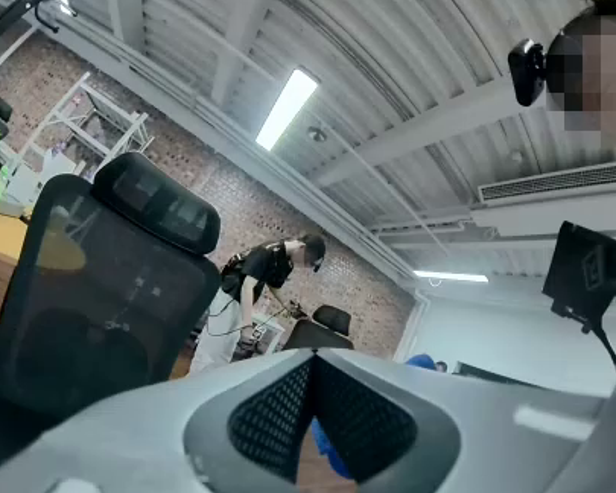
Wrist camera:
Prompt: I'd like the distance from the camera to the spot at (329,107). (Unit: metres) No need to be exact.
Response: 2.12 metres

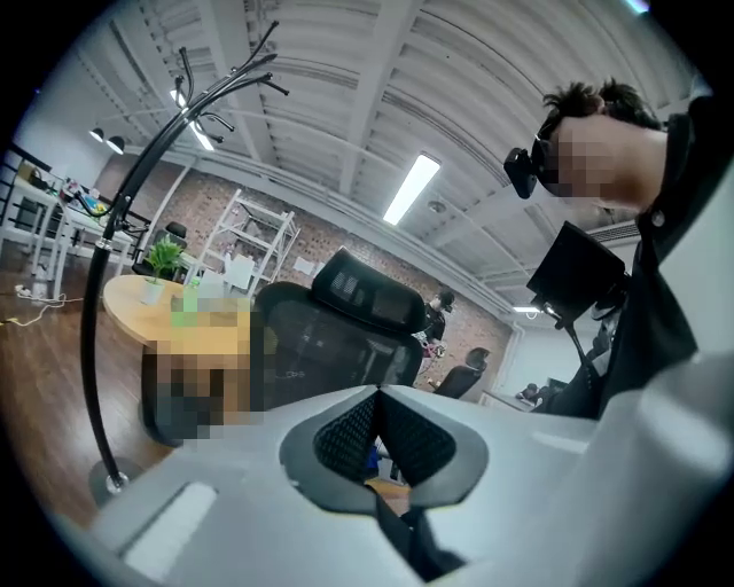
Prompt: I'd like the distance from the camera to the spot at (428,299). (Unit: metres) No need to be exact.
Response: 3.24 metres

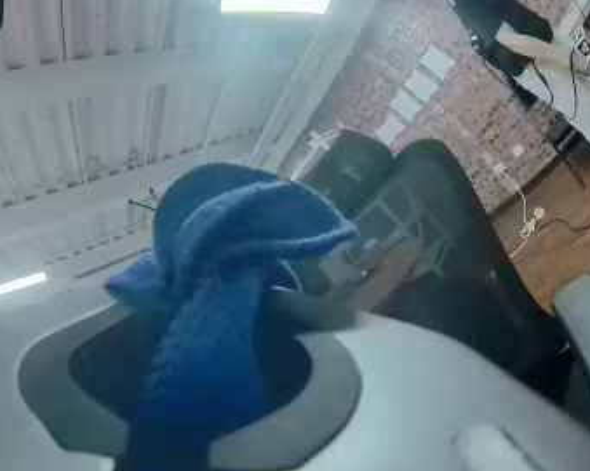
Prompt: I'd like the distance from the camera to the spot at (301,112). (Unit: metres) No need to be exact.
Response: 3.37 metres

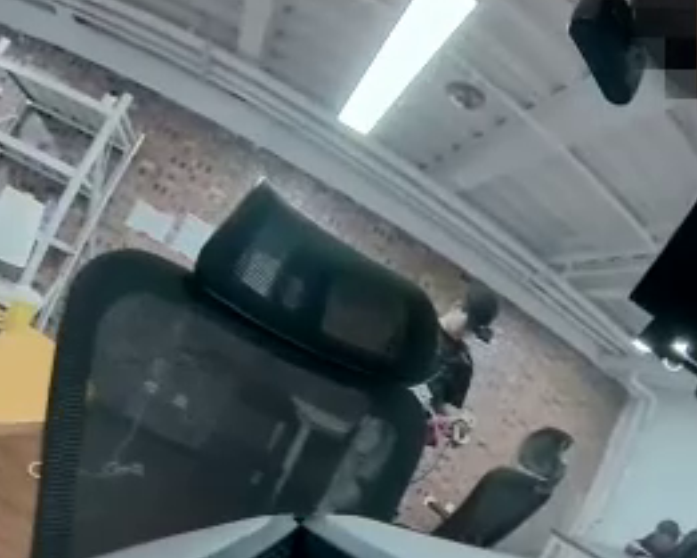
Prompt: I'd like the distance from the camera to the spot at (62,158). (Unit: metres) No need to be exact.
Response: 2.35 metres

